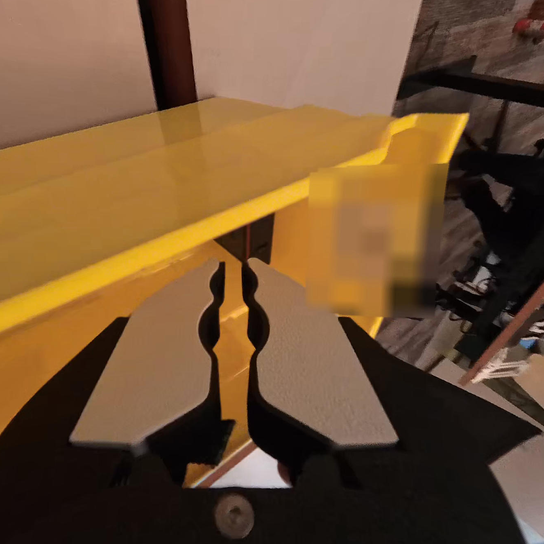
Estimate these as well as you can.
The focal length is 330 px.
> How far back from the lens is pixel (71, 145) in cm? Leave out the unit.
10.5
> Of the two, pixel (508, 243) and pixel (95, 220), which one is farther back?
pixel (508, 243)
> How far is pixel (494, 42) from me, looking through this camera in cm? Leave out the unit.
175.8
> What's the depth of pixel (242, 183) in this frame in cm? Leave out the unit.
7.1
